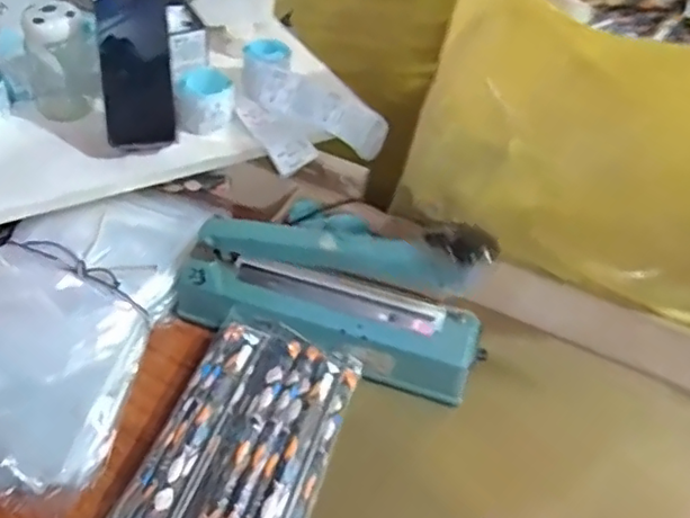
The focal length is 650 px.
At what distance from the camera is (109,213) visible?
2.317 ft

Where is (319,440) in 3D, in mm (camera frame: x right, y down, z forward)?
(-26, 162, 594)

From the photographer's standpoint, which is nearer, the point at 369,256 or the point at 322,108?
the point at 369,256

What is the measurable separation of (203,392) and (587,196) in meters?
0.394

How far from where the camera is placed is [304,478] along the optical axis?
1.861 feet

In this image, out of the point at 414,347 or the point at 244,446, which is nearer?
the point at 244,446

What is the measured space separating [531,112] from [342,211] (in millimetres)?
227

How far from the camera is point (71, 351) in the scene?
1.941ft

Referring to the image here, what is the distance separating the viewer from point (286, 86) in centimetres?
78.2

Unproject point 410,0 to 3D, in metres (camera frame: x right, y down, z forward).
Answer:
(0.110, -0.454, 1.155)

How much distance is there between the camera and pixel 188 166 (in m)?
0.710

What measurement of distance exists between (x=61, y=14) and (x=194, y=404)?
44.1 cm

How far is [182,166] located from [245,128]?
0.316 ft

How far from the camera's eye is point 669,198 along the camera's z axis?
1.983 ft

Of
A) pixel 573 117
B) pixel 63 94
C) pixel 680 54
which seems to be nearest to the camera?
pixel 680 54

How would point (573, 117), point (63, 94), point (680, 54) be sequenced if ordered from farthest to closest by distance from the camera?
1. point (63, 94)
2. point (573, 117)
3. point (680, 54)

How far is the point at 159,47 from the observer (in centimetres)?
68.0

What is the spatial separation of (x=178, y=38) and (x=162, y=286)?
0.290 m

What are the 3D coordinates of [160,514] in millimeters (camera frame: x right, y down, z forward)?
(-154, 211, 530)

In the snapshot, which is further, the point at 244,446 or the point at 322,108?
the point at 322,108

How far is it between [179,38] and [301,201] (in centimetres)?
24.0

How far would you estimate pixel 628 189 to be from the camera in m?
0.616

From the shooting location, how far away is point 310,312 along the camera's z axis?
2.162ft
